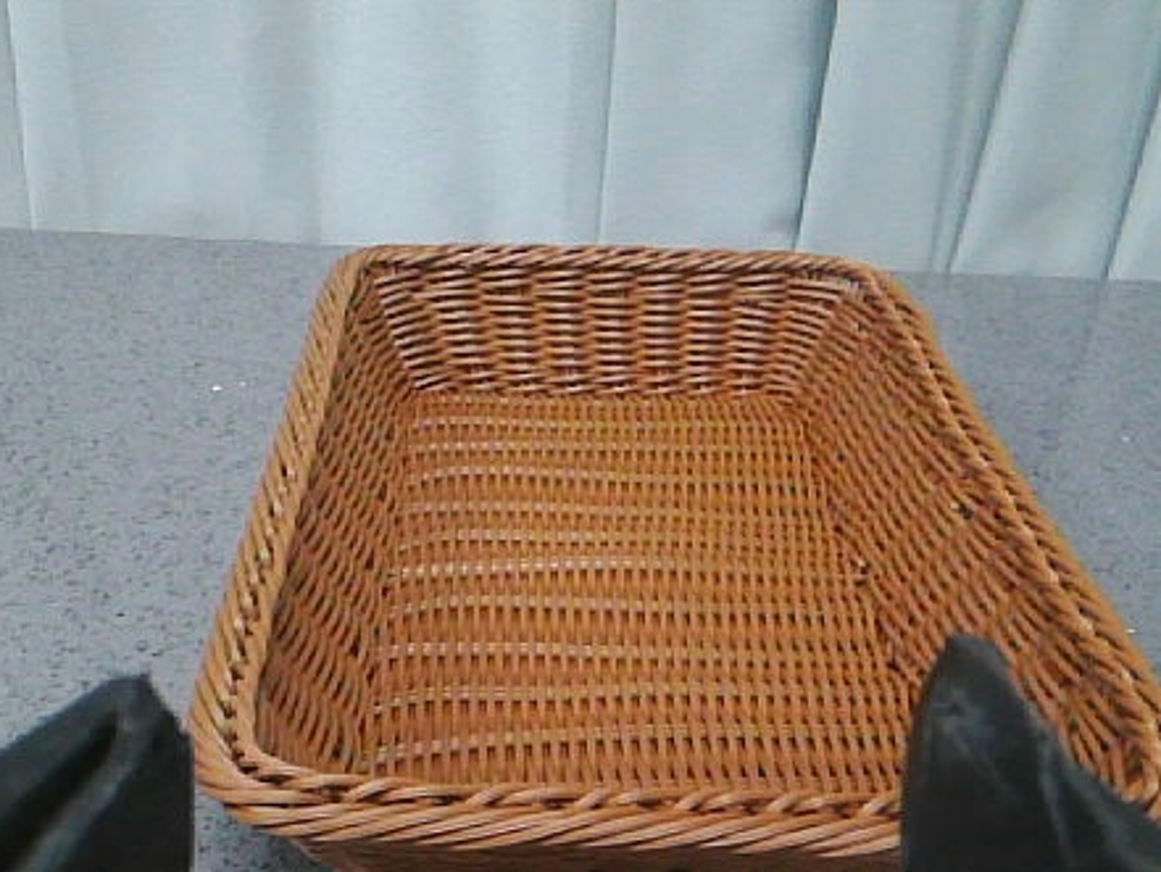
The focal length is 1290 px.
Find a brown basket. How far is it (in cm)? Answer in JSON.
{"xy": [622, 530], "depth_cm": 48.3}
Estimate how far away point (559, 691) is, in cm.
40.1
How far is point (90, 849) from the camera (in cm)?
8.6
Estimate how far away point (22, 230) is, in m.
0.719
